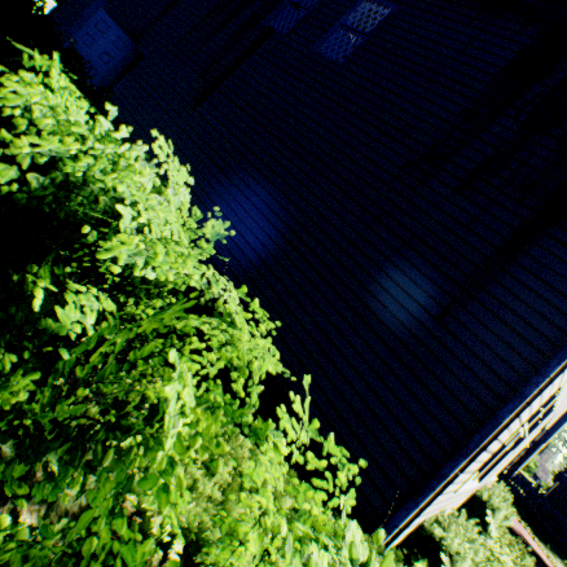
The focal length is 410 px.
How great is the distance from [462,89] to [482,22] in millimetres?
1427

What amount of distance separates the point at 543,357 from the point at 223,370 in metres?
3.46

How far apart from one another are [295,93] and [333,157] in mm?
1990

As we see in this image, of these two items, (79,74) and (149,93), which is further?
(149,93)

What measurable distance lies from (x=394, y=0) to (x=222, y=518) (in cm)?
884

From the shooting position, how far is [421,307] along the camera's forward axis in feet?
16.7

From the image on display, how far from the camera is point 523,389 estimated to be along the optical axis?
4107mm

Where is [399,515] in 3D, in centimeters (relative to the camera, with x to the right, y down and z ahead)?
(121, 240, 429)

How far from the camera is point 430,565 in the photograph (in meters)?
4.82

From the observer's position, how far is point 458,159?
5592 millimetres

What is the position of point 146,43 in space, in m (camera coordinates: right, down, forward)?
(-3.74, -6.68, 11.74)

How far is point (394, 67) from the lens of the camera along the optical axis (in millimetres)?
6871

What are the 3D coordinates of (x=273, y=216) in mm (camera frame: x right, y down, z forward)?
(-137, -1119, 6929)

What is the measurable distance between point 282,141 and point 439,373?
4958 millimetres

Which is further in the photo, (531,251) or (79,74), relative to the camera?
(531,251)

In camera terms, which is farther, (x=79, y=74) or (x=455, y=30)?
(x=455, y=30)

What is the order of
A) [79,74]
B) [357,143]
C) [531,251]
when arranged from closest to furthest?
1. [79,74]
2. [531,251]
3. [357,143]

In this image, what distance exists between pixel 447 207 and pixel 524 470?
175ft

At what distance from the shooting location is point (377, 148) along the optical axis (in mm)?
6393

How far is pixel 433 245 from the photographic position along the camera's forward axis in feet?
17.5

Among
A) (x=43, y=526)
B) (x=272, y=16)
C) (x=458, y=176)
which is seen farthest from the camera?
(x=272, y=16)

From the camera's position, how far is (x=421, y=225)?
5.51 m

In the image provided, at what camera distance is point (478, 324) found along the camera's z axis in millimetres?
4677
